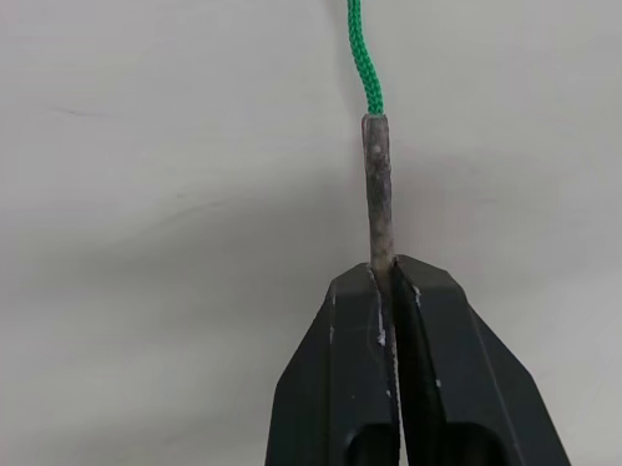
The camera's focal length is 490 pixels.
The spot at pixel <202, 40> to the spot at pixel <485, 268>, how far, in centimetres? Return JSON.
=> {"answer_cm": 7.7}
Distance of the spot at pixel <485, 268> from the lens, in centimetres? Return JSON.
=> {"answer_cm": 10.4}
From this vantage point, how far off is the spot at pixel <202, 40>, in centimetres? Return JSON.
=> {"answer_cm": 10.3}
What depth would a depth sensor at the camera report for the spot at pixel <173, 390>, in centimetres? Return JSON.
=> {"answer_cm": 9.8}
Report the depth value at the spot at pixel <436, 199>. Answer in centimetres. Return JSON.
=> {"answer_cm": 10.4}
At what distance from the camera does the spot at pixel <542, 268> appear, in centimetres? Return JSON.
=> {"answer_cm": 10.6}
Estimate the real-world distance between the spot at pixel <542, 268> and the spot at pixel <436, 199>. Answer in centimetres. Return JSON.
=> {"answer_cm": 2.9}
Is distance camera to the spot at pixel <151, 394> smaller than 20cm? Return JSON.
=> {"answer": true}
